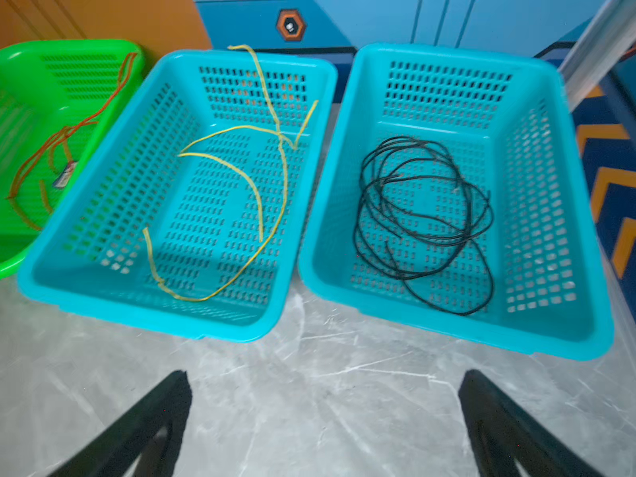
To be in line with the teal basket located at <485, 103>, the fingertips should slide 23.0 cm right.
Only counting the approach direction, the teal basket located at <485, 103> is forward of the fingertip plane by 38.0 cm.
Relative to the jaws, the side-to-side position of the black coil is 8.7 cm right.
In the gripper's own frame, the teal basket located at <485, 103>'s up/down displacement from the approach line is 7.2 cm up.
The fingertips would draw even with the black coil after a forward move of 27.9 cm.
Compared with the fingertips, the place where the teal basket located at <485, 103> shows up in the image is higher.
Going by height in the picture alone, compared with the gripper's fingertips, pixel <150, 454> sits lower.
